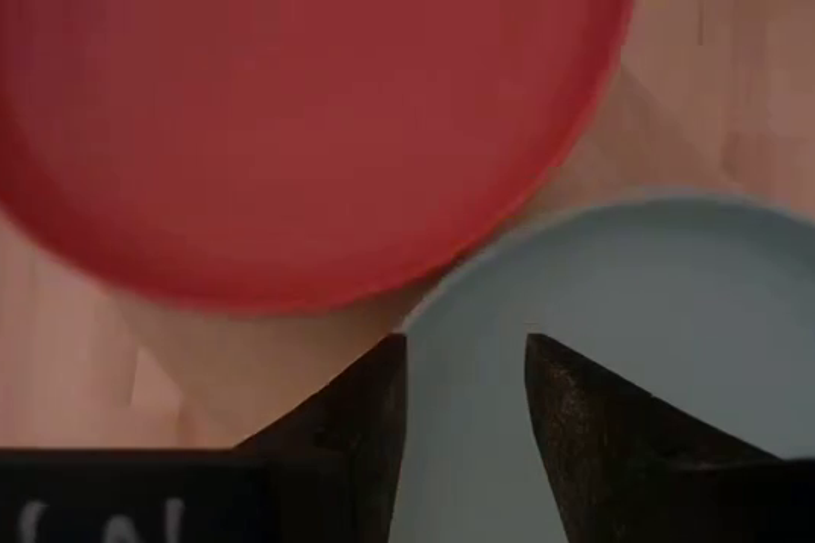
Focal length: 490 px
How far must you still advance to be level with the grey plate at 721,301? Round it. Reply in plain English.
Only counting the approach direction, the grey plate at 721,301 is forward of the fingertip plane by 2 in.
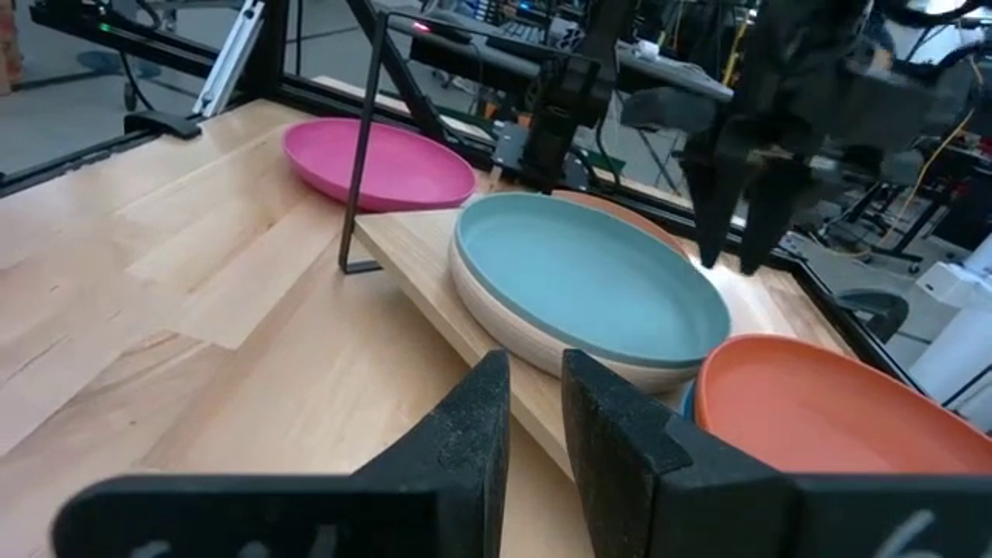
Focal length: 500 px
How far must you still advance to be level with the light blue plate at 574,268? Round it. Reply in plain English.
Only counting the approach direction, the light blue plate at 574,268 is forward of the fingertip plane by 9 in.
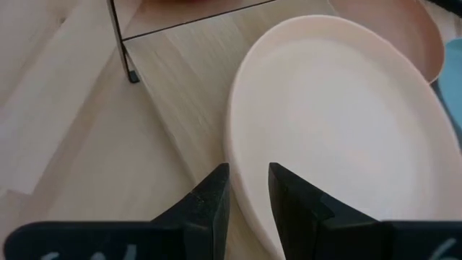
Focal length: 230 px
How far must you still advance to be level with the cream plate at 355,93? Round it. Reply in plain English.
Only counting the approach direction, the cream plate at 355,93 is forward of the fingertip plane by 3 in.
